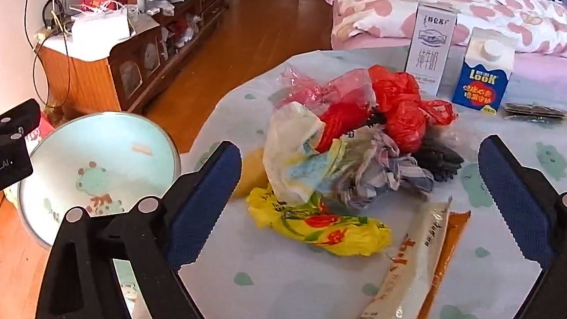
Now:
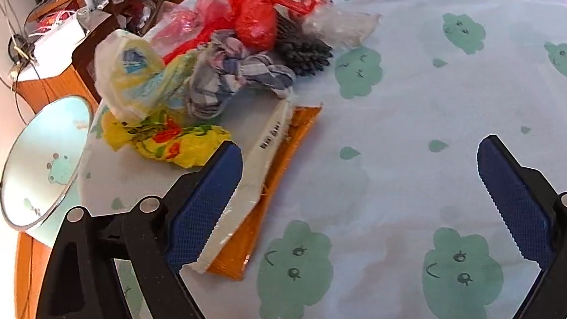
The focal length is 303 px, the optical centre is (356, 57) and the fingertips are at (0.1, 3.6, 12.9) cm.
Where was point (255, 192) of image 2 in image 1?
[427, 284]
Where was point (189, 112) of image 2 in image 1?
[343, 200]
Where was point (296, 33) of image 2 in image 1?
[436, 142]
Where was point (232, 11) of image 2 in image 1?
[382, 106]
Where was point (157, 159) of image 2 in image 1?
[305, 241]
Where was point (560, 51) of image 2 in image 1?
out of view
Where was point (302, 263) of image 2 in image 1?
out of view
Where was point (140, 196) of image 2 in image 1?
[282, 276]
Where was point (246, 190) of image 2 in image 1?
[421, 282]
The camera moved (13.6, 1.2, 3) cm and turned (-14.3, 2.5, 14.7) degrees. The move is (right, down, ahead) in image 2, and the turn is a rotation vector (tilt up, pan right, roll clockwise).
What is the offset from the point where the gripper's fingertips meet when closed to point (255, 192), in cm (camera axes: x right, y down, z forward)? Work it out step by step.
Match in image 1: (427, 284)
Lens distortion: too large to triangulate
Estimated depth ~ 16.5 cm
Right of the camera ~ -6.2 cm
Down from the camera ~ 8.3 cm
From the fingertips = (right, down, depth) - fingertips = (-6.2, 8.3, 16.5) - (0.1, 3.6, 12.9) = (-6.3, 4.7, 3.6) cm
Is that point where the fingertips would close? no
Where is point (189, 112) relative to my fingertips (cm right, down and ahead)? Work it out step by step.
Match in image 1: (343, 200)
Lens distortion: too large to triangulate
Estimated depth ~ 21.5 cm
Right of the camera ~ -13.5 cm
Down from the camera ~ 4.5 cm
From the fingertips = (right, down, depth) - fingertips = (-13.5, 4.5, 21.5) - (0.1, 3.6, 12.9) = (-13.6, 0.9, 8.6) cm
Is that point where the fingertips would close? no
